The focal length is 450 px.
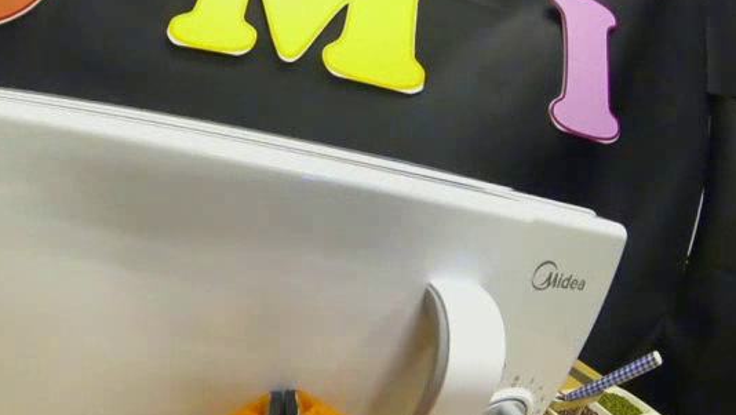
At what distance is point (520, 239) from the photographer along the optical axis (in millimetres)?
143

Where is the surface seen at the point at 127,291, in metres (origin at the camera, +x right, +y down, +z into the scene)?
(-0.069, 0.028, 0.112)

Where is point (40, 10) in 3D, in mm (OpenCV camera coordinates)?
(-398, -287, 386)

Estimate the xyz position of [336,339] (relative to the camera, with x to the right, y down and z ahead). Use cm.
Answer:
(-0.9, 4.8, 13.4)

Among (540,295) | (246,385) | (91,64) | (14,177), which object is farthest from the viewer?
(91,64)

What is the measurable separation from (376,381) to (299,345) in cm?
3.3

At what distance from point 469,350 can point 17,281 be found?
140mm

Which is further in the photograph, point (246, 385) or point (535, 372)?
point (535, 372)

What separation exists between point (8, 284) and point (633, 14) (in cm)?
90.3

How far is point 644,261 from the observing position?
0.643 meters

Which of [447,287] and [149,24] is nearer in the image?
[447,287]

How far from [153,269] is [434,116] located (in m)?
0.519

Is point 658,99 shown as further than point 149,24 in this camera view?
Yes

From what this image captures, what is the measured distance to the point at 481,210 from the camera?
0.137 metres

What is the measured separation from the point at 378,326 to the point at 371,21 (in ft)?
1.707

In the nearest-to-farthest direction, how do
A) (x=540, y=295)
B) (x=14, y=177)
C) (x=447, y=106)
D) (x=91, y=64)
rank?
(x=14, y=177)
(x=540, y=295)
(x=91, y=64)
(x=447, y=106)

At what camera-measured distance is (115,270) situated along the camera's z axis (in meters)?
0.109

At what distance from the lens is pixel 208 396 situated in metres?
0.127

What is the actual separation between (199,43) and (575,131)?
1.813ft

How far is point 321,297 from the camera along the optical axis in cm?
12.9

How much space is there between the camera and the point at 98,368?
0.114m

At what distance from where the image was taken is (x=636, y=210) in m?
0.638

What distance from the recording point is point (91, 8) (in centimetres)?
41.5
